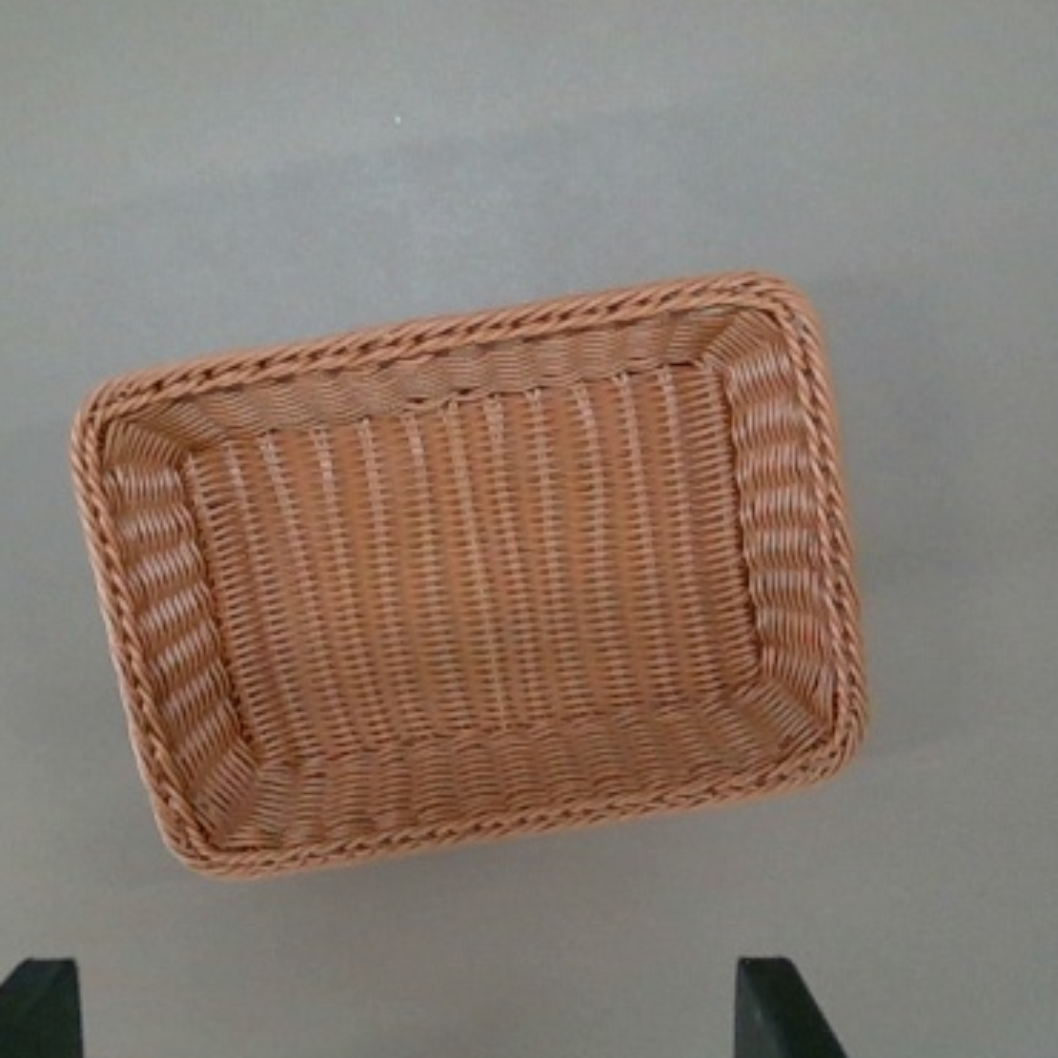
Query: How far away does the brown basket sit from the point where this was shot? Round it. Tell me briefly.
Result: The camera is 56 centimetres from the brown basket.
Query: What is the longest measurement of the brown basket? Round it. Tell me briefly.
Result: 34 centimetres.
Query: width of the brown basket? Round it. Tell me briefly.
Result: Looks like 24 centimetres.
